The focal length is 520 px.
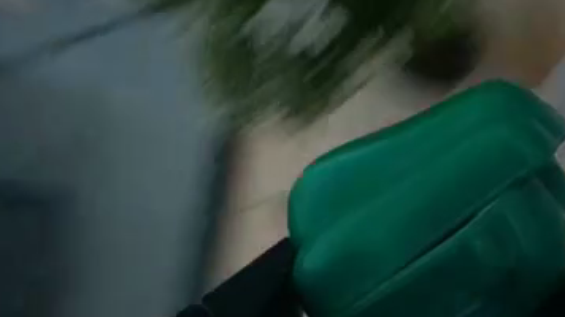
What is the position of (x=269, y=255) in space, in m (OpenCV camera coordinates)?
(-0.002, 0.018, 0.095)

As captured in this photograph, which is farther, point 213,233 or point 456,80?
point 213,233

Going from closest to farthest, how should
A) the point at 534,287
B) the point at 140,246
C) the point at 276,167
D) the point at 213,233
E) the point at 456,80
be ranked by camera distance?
the point at 534,287
the point at 456,80
the point at 276,167
the point at 213,233
the point at 140,246

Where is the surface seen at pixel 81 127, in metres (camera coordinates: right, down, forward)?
(-0.963, -0.147, 2.671)

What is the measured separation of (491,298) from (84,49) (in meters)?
3.047

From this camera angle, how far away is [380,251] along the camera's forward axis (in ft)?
0.261

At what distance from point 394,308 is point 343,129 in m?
0.305

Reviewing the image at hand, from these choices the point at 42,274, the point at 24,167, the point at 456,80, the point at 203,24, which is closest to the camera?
the point at 203,24

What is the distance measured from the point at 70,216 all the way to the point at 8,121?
1213mm

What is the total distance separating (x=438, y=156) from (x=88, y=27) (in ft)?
10.203

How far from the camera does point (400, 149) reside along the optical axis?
0.278 ft

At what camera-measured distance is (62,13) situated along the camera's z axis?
3166 mm

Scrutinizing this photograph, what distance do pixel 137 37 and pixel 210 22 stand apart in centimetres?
241.5

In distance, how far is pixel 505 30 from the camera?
305mm

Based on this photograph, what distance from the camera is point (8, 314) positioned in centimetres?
261.7

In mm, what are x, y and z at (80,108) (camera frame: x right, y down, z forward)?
(-995, -246, 2743)

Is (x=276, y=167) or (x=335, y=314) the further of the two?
(x=276, y=167)

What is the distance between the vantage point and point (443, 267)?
0.076 metres

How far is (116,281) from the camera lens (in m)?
2.108

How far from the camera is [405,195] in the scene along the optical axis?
81 mm

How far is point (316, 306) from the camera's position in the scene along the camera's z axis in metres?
0.082

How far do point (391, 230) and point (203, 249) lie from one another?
15.30 inches

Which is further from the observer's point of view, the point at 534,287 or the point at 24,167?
the point at 24,167
